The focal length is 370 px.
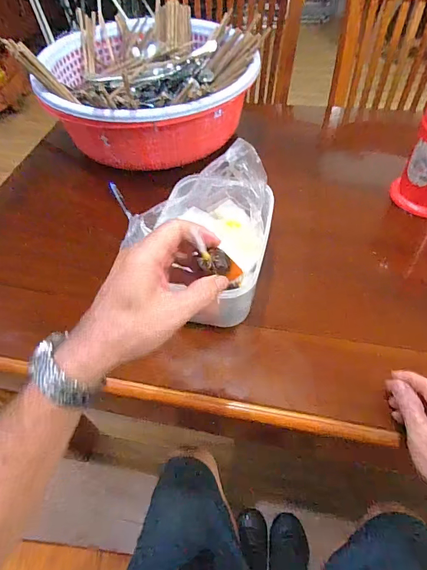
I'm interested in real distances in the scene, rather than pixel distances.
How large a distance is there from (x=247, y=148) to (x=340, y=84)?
0.717 m

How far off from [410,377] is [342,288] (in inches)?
36.39

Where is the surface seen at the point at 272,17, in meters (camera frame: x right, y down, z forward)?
(0.171, -0.770, 1.063)

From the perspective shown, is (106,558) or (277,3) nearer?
(106,558)

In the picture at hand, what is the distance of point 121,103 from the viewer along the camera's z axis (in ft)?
2.324

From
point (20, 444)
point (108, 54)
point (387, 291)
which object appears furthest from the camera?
point (387, 291)

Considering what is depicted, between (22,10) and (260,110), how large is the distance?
5.764 feet

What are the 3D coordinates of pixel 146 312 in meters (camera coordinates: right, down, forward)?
(-0.052, 0.021, 0.285)

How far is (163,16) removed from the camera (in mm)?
802

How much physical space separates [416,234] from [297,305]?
46.6 centimetres

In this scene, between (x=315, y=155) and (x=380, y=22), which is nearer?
(x=380, y=22)

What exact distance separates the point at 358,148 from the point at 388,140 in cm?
8.7

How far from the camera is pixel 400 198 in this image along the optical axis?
0.664 meters

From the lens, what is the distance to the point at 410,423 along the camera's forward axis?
1.265ft

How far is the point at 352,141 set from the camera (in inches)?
43.77

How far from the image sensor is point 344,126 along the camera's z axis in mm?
1093

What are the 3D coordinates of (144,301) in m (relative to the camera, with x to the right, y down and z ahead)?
(-0.053, 0.012, 0.283)

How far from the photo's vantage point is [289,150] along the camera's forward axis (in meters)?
1.252

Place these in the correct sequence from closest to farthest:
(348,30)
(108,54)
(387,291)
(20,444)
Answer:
(20,444) < (108,54) < (348,30) < (387,291)

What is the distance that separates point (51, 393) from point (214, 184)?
373 millimetres

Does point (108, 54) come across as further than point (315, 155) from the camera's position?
No

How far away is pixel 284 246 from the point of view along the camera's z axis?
4.607ft

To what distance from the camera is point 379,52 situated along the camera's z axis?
0.939 metres
